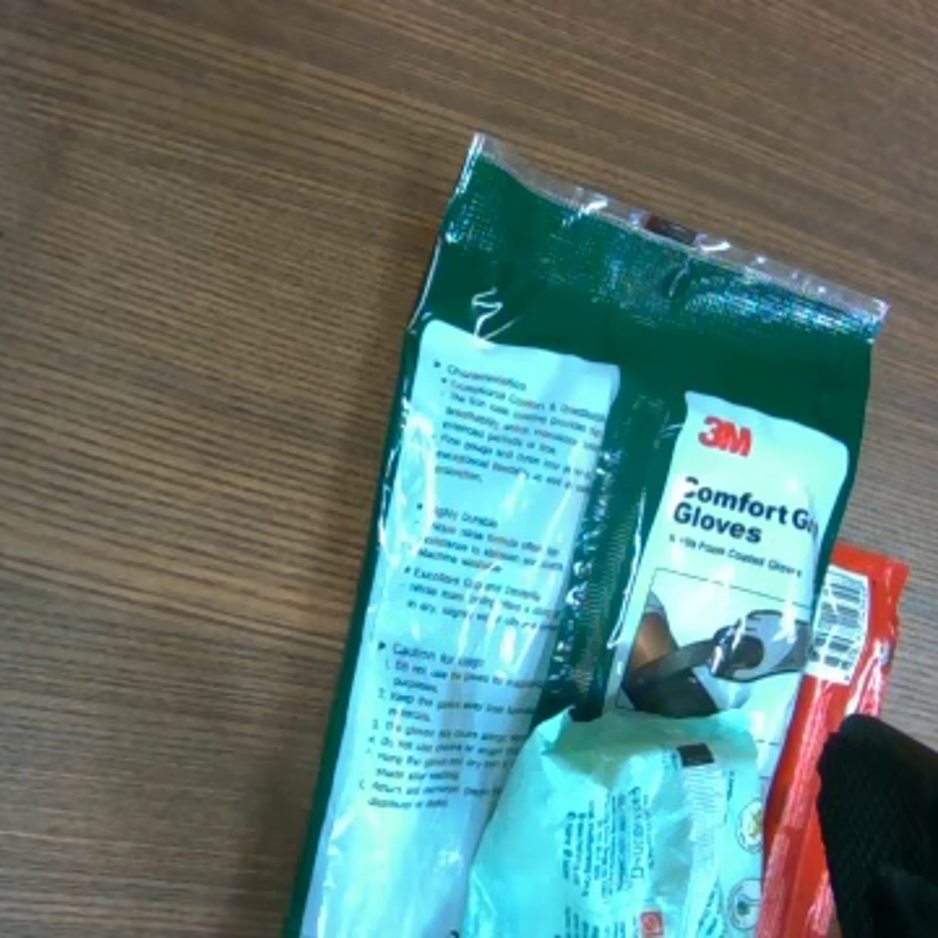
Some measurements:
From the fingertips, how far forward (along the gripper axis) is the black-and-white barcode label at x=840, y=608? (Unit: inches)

5.0 in.

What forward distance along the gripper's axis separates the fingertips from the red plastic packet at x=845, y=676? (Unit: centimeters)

11.8 cm.

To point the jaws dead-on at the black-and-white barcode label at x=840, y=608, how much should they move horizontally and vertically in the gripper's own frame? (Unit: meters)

Right 0.130 m, then down 0.067 m.

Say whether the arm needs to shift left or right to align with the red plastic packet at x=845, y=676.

Right.

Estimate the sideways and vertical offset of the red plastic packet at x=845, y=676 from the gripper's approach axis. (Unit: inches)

Right 5.2 in, then down 3.3 in.

